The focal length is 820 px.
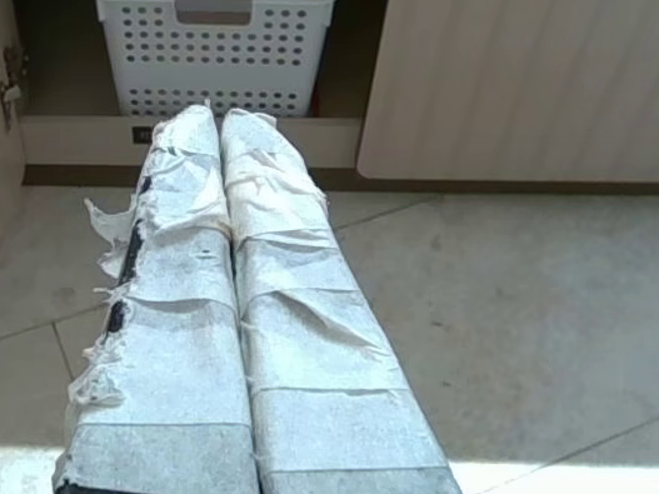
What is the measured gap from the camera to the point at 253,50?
2.843ft

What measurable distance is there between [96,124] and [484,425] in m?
0.521

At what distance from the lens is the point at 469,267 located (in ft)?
3.200

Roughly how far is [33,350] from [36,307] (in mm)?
56

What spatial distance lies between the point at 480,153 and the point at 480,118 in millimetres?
53

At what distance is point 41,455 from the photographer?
76.0cm

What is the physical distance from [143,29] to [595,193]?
58.8 centimetres

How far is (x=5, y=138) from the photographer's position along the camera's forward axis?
83.5 cm

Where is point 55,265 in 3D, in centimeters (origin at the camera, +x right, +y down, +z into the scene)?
(-31.4, 2.3, 90.1)

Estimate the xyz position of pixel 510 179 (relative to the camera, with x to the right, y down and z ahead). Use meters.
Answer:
(0.204, -0.081, 1.006)

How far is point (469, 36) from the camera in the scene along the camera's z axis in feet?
2.753

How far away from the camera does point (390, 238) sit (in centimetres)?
99.1

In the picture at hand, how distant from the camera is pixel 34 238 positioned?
36.32 inches

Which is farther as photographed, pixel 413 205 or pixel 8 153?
pixel 413 205

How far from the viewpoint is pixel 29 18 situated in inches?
41.70

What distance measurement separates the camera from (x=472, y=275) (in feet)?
3.175

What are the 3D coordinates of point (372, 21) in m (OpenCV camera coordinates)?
(0.050, -0.276, 1.011)

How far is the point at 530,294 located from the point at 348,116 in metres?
0.279

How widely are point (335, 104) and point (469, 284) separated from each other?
0.828ft

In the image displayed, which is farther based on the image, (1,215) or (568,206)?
(568,206)

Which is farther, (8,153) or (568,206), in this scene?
(568,206)
